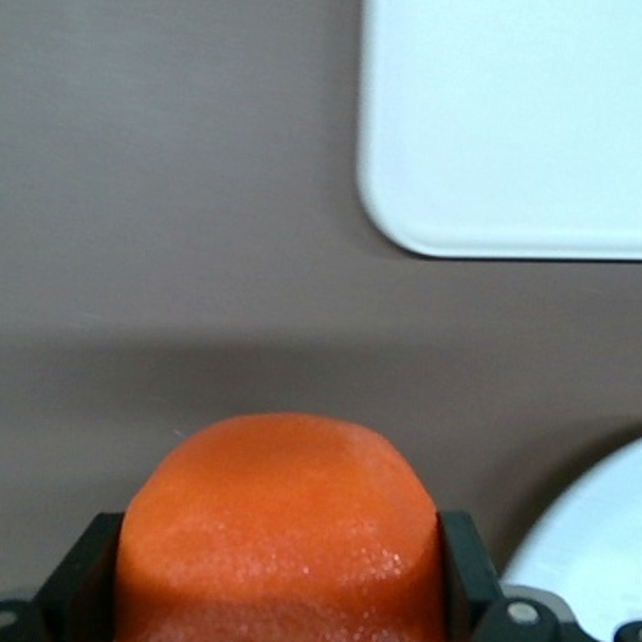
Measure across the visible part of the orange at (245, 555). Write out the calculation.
Physical size: about 6.3 cm
Endpoints: (118, 555), (439, 555)
Size in the image = 439 - 118 = 321 px
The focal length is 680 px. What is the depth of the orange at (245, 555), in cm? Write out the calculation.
Depth = focal length * physical size / size in the image = 680 * 6.3 / 321 = 13.3 cm
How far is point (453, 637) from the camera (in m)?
0.13
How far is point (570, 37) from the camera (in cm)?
28.4
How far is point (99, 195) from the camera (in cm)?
25.0
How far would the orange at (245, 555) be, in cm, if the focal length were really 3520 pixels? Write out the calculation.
Depth = focal length * physical size / size in the image = 3520 * 6.3 / 321 = 69.1 cm
